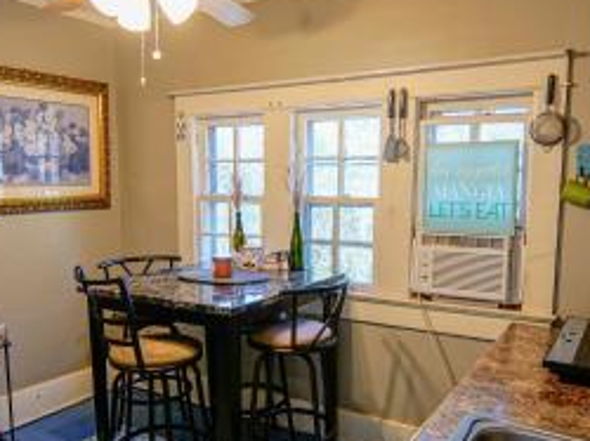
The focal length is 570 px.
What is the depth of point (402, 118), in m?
2.781
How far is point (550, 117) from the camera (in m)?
2.402
